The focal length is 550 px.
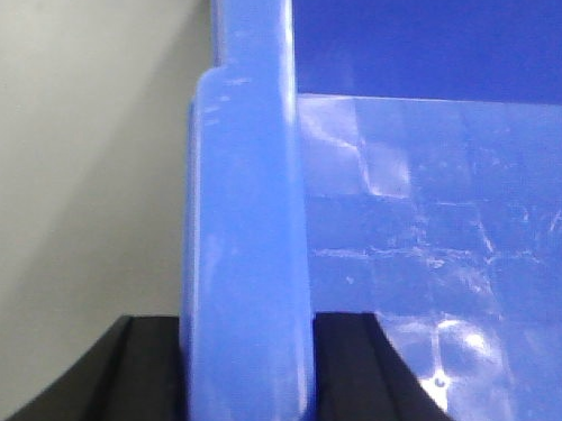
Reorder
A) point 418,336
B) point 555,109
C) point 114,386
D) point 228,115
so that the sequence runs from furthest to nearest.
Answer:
point 555,109 → point 418,336 → point 228,115 → point 114,386

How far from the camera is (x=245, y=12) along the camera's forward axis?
11.4 cm

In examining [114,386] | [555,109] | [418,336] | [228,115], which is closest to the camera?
[114,386]

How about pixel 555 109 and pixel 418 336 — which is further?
pixel 555 109

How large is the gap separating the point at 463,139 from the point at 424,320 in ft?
0.366

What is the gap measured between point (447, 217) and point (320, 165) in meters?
0.071

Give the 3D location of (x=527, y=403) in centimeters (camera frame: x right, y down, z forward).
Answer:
(11.9, 9.3, 28.7)

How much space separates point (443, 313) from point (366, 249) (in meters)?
0.047

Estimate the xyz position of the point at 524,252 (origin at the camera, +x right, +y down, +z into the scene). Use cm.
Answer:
(12.8, 2.2, 30.9)

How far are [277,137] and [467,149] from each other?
242 millimetres

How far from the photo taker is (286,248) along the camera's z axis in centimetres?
10.1

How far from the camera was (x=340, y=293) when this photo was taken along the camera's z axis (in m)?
0.273

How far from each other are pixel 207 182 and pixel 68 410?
4.6cm

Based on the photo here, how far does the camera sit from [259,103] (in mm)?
112

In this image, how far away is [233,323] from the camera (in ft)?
0.310

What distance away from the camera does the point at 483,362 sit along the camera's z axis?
27.9 centimetres

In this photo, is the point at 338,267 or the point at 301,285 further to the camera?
the point at 338,267

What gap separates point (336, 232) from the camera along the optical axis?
291 millimetres

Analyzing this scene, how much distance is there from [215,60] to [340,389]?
0.074 meters

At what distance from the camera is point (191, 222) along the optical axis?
0.104 m

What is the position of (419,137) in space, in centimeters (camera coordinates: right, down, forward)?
(7.7, -4.1, 31.7)

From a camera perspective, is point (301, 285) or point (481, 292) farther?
point (481, 292)

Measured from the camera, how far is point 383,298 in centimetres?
27.5
